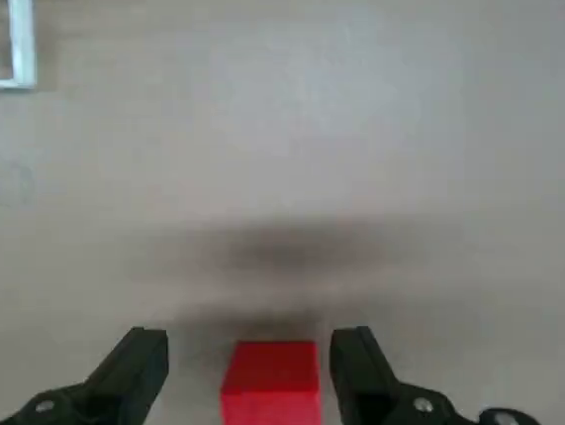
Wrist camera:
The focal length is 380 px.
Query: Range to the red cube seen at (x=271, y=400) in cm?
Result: 17.4
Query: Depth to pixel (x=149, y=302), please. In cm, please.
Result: 23.0
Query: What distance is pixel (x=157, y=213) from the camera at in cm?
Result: 22.4
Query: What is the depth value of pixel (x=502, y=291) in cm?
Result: 22.1
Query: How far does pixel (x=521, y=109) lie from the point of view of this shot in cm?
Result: 21.0
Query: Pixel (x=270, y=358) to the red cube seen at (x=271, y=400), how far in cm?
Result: 3.5
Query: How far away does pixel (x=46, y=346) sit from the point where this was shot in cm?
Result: 23.6
